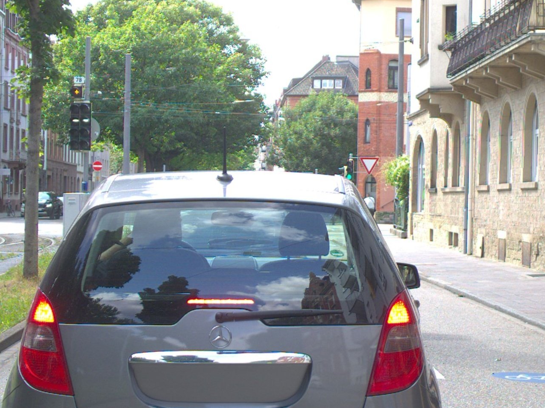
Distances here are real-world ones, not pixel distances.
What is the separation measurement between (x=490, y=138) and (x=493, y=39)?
18.2ft

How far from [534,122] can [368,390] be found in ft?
90.5

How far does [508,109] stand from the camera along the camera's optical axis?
35961 millimetres

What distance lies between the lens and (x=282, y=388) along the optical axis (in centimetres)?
554

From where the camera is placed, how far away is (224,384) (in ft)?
18.0

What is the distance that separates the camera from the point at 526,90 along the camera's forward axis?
33.4 meters

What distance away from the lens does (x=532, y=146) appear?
3275 cm

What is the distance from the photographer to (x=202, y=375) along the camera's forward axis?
17.7ft

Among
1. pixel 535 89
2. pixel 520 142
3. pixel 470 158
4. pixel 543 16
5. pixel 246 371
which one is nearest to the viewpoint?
pixel 246 371

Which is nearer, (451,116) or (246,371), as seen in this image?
(246,371)

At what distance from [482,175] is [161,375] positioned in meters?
34.4

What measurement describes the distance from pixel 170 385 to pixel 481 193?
34.0 metres

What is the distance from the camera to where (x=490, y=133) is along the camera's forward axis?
38746 millimetres

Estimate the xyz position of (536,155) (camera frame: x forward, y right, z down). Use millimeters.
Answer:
(32306, 5827, -1067)

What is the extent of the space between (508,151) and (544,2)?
28.1 ft

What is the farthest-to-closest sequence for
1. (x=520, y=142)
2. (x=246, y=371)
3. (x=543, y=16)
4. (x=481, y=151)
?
1. (x=481, y=151)
2. (x=520, y=142)
3. (x=543, y=16)
4. (x=246, y=371)

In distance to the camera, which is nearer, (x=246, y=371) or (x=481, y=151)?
(x=246, y=371)

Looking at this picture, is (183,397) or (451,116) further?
(451,116)

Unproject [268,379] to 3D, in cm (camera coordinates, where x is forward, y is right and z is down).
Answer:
(550, -2, 66)

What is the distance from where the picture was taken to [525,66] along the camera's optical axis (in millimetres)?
32464

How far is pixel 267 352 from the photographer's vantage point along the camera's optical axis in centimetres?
549

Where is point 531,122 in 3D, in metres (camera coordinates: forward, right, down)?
(32.90, 5.83, -1.81)

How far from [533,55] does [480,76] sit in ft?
20.3
